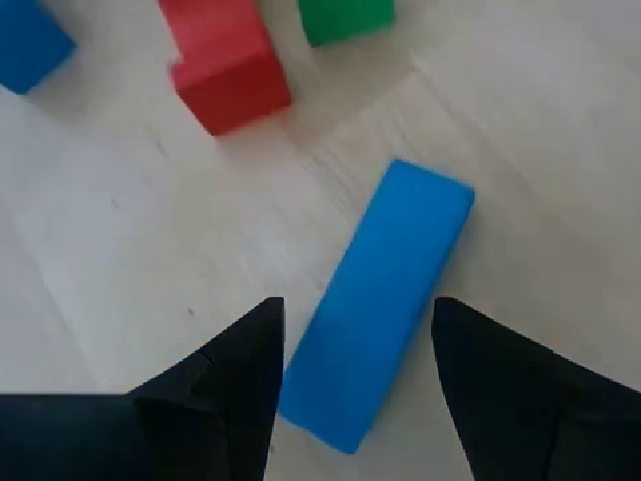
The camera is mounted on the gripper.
1. The blue bar block at (377, 301) — depth?
Close to 4.4 inches.
2. If I'm looking through this camera, how far away is the red block at (226, 67)?
The depth is 4.7 inches.
3. hey which is further back, pixel (533, 373) or pixel (437, 354)
Pixel (437, 354), it's more distant.
4. the depth at the blue cube at (6, 39)?
Approximately 5.6 inches.
5. Pixel (261, 218) — depth?
Its depth is about 5.4 inches.
6. Does the gap between the lens and pixel (385, 390) exceed 7 inches? (Y/N)
N.
7. Guess how far pixel (488, 404) is from the lens.
3.0 inches, roughly.
8. Quick one: depth of pixel (419, 64)?
Pixel (419, 64) sits about 5.6 inches away.
